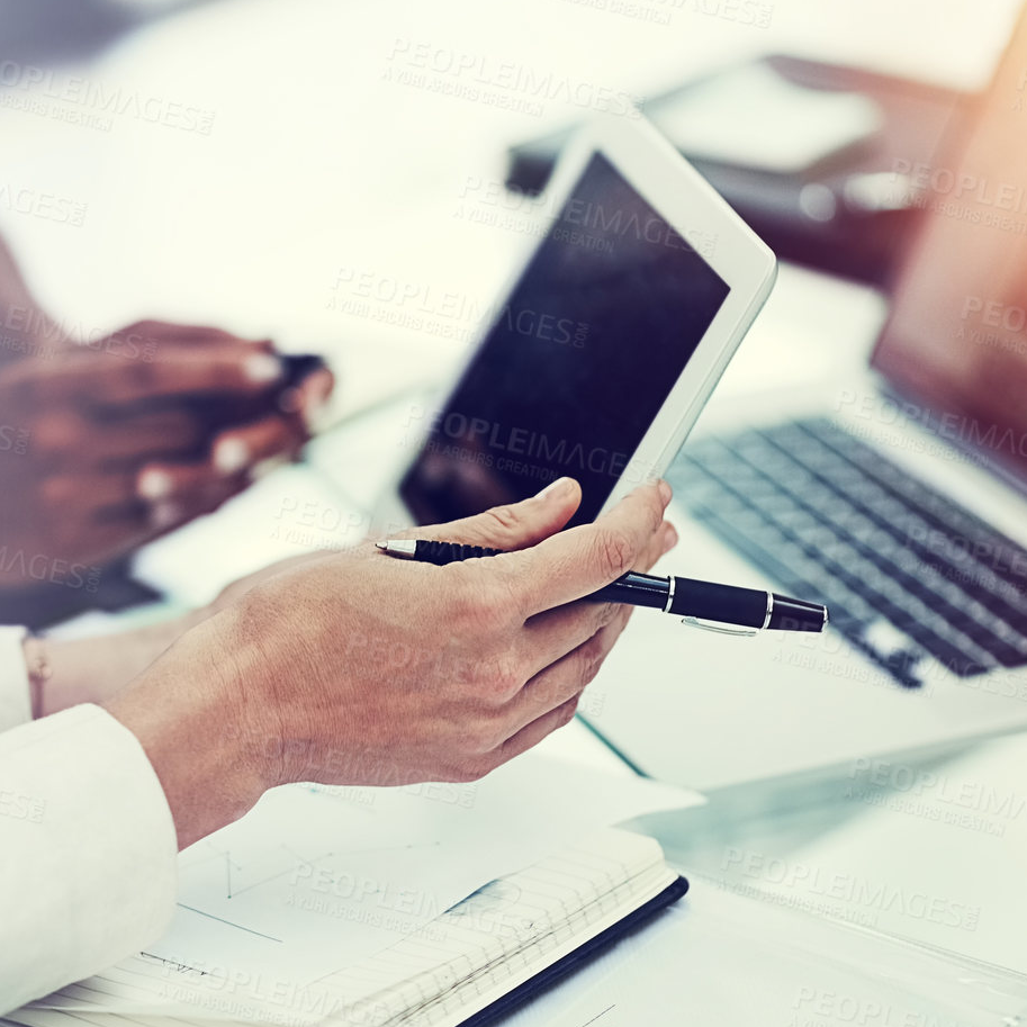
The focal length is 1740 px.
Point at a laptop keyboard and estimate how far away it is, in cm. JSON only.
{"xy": [888, 555], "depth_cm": 62.7}
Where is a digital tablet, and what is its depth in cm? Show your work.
Position in the image: (594, 336)
Edge pixels: (446, 520), (703, 181)
Apparent size = sqrt((703 - 446)**2 + (520 - 181)**2) = 425 px
Actual size ~ 13.9 cm
Depth = focal length * actual size / apparent size = 1740 * 13.9 / 425 = 56.9 cm
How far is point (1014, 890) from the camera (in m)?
0.505
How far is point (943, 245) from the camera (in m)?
0.710
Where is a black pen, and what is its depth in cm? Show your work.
Position in the image: (656, 592)
Edge pixels: (379, 546), (823, 623)
Apparent size = sqrt((823 - 379)**2 + (623 - 546)**2) = 451 px
Actual size ~ 12.9 cm
Depth = focal length * actual size / apparent size = 1740 * 12.9 / 451 = 49.8 cm
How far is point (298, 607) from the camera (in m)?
0.485
